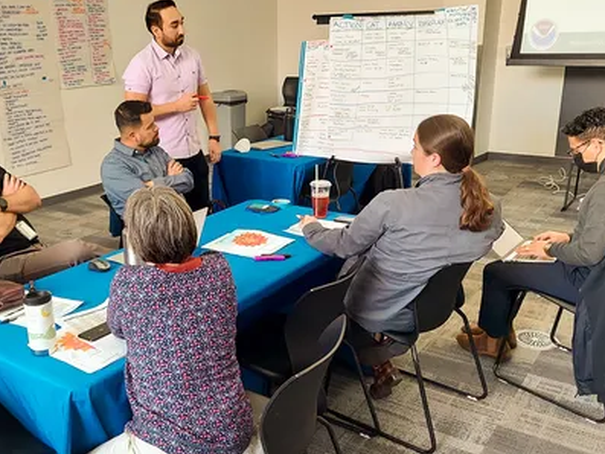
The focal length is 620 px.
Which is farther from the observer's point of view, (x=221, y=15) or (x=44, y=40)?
(x=221, y=15)

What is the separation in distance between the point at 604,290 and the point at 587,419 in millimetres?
530

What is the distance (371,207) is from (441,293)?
0.37 metres

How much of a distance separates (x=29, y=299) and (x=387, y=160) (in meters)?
2.06

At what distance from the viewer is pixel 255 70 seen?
7415 millimetres

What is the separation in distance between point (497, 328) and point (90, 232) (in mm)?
3074

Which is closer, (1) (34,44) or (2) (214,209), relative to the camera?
(2) (214,209)

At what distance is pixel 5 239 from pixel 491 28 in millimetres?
5521

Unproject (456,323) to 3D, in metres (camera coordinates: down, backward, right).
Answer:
(0.48, -3.13, 0.76)

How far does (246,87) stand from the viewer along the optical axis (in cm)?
729

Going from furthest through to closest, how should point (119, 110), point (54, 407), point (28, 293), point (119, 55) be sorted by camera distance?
point (119, 55) → point (119, 110) → point (28, 293) → point (54, 407)

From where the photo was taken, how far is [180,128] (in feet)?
11.1

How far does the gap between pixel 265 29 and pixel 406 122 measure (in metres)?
4.92

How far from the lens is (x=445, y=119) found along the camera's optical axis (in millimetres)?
2056

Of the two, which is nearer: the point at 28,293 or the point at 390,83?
the point at 28,293

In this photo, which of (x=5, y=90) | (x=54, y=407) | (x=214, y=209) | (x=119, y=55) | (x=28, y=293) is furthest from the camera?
(x=119, y=55)

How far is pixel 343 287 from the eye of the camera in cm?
167

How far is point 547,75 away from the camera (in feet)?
21.5

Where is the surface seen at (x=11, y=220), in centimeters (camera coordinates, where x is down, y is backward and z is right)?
(-3, -239, -118)

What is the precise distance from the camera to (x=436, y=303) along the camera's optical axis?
6.86 ft

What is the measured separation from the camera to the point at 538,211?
514 centimetres

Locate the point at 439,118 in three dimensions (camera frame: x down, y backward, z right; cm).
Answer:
(-35, -207, 44)

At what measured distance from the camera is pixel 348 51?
10.3 ft
